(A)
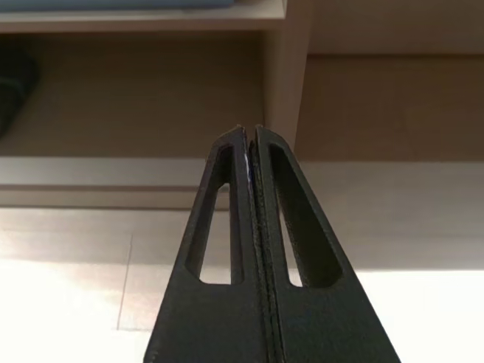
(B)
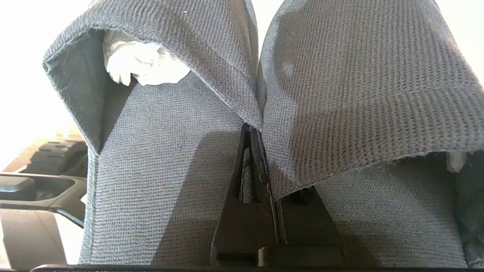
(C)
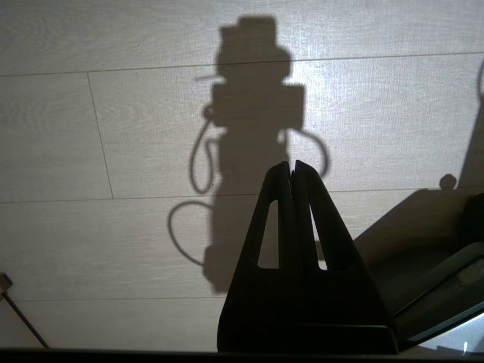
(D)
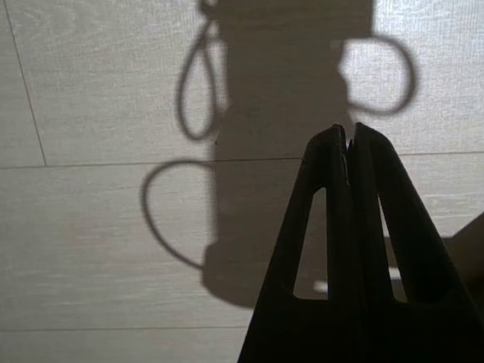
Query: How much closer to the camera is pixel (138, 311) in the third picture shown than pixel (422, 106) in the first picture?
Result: 20.6 inches
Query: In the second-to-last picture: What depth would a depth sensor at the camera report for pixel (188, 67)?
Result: 18.4 inches
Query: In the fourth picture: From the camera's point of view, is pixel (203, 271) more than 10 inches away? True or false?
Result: true
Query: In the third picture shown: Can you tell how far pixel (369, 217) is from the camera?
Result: 20.4 inches
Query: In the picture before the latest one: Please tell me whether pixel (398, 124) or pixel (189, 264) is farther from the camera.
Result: pixel (189, 264)
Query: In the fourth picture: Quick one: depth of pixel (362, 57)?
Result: 17.5 inches
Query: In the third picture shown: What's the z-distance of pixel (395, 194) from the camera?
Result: 19.8 inches
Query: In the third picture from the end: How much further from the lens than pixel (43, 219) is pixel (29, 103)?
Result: 8.3 inches
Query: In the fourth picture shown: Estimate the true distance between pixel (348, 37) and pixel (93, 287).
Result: 14.5 inches
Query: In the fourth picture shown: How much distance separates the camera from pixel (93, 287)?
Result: 23.2 inches
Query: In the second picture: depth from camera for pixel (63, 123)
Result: 19.7 inches
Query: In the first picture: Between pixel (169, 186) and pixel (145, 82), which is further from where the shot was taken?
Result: pixel (145, 82)
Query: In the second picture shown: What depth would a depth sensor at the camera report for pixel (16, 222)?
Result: 10.8 inches
